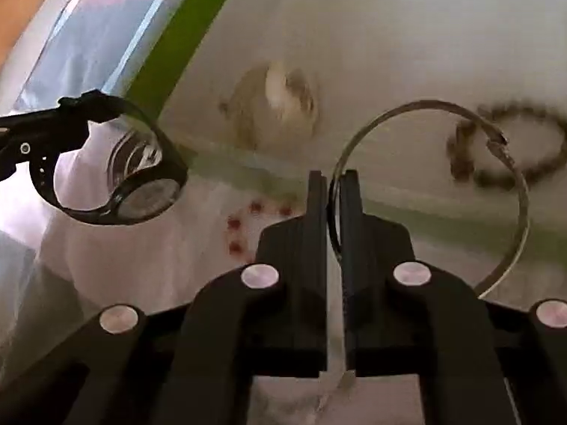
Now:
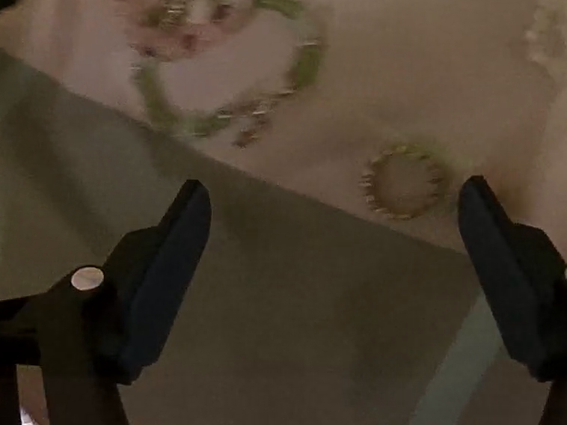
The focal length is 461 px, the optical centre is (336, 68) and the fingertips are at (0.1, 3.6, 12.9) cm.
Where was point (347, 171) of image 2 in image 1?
out of view
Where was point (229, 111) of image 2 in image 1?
[301, 401]
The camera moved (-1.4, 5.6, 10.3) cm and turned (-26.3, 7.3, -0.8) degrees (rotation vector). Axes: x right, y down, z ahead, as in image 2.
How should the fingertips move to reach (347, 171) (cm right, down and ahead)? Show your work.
In image 1: out of view, so can't triangulate
Estimated depth ≈ 13.0 cm
Right of the camera = (x - centre x) × depth / focal length = (347 - 336) × 13.0 / 461 = 0.3 cm
Down from the camera = (y - centre y) × depth / focal length = (171 - 68) × 13.0 / 461 = 2.9 cm
From the fingertips = (right, down, depth) - fingertips = (0.3, 2.9, 13.0) - (0.1, 3.6, 12.9) = (0.2, -0.7, 0.1) cm
Between the fingers? yes
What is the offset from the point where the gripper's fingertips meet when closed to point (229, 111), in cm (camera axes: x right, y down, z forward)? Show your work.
In image 1: (301, 401)
Lens distortion: too large to triangulate
Estimated depth ≈ 14.2 cm
Right of the camera = (x - centre x) × depth / focal length = (229 - 336) × 14.2 / 461 = -3.3 cm
Down from the camera = (y - centre y) × depth / focal length = (111 - 68) × 14.2 / 461 = 1.3 cm
From the fingertips = (right, down, depth) - fingertips = (-3.3, 1.3, 14.2) - (0.1, 3.6, 12.9) = (-3.4, -2.3, 1.3) cm
Between the fingers? no
